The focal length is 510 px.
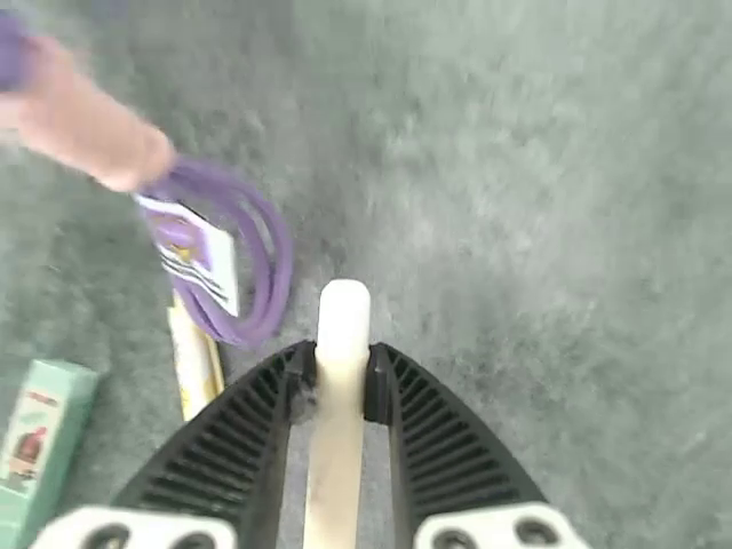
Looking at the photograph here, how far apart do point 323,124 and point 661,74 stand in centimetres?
13.2

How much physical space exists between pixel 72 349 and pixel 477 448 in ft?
0.524

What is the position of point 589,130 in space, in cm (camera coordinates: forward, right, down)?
(19.8, 8.1, -5.5)

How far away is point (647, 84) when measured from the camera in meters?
0.200

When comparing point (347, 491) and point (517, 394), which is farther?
point (517, 394)

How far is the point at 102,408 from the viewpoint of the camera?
0.185 metres

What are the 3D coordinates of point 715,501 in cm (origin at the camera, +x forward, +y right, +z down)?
(17.7, 11.6, 7.8)

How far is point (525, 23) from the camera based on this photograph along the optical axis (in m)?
0.204

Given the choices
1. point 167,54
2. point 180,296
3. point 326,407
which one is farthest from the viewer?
point 167,54

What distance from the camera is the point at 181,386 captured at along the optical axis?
0.588 feet

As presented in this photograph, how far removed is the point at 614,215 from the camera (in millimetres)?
193

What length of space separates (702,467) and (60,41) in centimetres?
28.9

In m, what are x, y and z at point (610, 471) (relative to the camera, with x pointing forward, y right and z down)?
(0.179, 0.081, 0.068)

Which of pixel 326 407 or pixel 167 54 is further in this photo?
pixel 167 54

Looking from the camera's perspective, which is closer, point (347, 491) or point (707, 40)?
point (347, 491)

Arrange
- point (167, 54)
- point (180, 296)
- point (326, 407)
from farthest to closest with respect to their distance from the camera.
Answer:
point (167, 54) → point (180, 296) → point (326, 407)

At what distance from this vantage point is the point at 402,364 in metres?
0.127

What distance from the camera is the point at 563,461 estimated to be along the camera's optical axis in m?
0.180

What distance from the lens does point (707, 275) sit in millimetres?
189

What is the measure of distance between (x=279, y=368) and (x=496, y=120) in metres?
0.131

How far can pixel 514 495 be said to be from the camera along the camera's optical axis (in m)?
0.084

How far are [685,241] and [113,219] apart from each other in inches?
8.41

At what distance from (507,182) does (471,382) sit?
7.6cm
